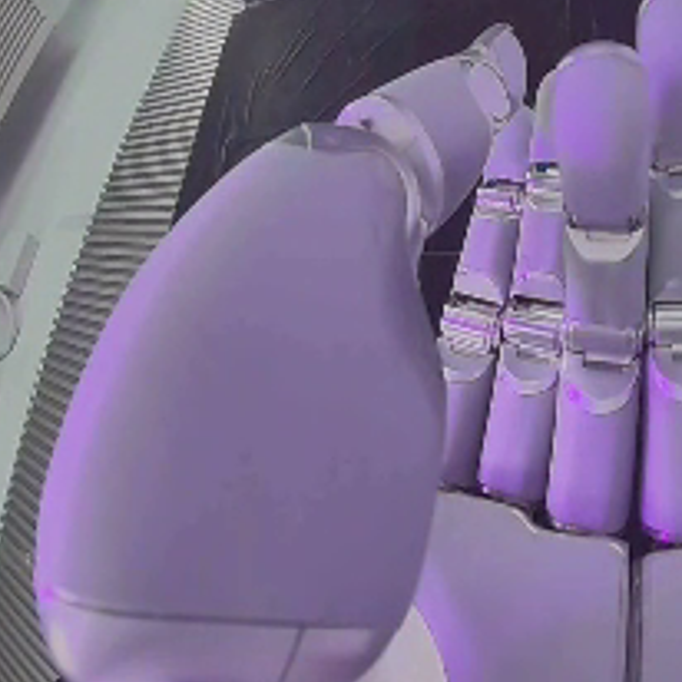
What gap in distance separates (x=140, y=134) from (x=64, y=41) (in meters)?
0.938

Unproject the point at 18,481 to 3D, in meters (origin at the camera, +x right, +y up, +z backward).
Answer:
(-0.965, -0.376, -1.167)

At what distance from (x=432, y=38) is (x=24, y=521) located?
1503 mm

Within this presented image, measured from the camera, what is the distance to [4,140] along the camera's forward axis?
5.047ft

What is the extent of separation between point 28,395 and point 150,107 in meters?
0.846

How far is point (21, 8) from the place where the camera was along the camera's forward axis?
1.339 metres

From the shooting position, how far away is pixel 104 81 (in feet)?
5.107

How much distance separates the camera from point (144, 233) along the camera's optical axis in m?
1.171

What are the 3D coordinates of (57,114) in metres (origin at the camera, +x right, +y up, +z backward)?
(-1.264, 0.726, -1.644)

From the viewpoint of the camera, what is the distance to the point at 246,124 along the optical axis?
1.094 m

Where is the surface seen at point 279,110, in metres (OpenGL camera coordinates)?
(-0.161, 0.456, -1.053)

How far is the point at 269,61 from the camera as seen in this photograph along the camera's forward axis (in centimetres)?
112.9

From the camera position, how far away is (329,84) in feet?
3.302

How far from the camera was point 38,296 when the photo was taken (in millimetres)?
1364

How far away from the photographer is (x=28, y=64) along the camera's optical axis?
141.3 centimetres

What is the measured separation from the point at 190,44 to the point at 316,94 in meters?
0.655

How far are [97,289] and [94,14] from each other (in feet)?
4.707
